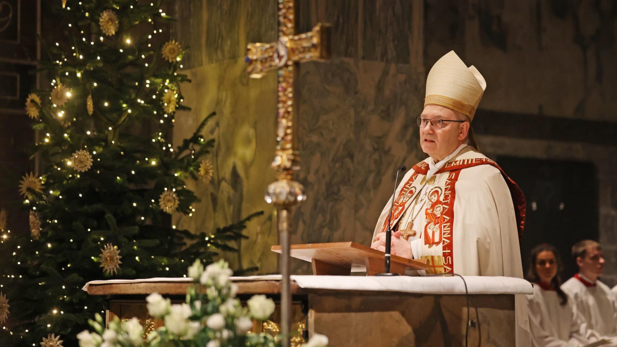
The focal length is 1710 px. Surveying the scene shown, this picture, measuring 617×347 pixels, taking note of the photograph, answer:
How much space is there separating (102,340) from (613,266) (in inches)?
550

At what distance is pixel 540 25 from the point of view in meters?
17.5

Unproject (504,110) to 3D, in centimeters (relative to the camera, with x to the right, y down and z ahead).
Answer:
(192, -62, 1680)

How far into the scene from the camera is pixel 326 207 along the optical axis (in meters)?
13.6

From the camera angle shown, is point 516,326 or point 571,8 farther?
point 571,8

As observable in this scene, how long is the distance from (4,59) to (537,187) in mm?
5879

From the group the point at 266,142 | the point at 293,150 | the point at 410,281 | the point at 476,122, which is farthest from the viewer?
the point at 476,122

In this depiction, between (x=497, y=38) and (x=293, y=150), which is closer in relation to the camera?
(x=293, y=150)

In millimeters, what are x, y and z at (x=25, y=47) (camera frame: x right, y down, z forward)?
(-2363, -1056, 14305)

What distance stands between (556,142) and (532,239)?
1.07 m

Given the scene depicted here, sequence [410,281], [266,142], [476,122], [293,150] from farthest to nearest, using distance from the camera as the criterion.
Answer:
[476,122] → [266,142] → [410,281] → [293,150]

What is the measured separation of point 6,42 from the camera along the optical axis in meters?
14.1

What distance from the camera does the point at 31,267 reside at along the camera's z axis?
36.7 feet

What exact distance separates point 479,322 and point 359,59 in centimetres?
749

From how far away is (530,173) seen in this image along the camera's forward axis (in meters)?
17.2

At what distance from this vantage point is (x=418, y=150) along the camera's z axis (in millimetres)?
14531

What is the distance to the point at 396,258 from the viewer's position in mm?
6941

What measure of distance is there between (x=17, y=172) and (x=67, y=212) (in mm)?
3030

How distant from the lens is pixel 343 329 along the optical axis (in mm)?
5902

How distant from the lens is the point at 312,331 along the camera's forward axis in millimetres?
5754

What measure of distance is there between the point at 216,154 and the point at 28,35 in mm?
1866

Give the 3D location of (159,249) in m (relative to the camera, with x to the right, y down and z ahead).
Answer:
(-1.01, 0.52, 11.66)

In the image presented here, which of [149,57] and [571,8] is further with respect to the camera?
[571,8]
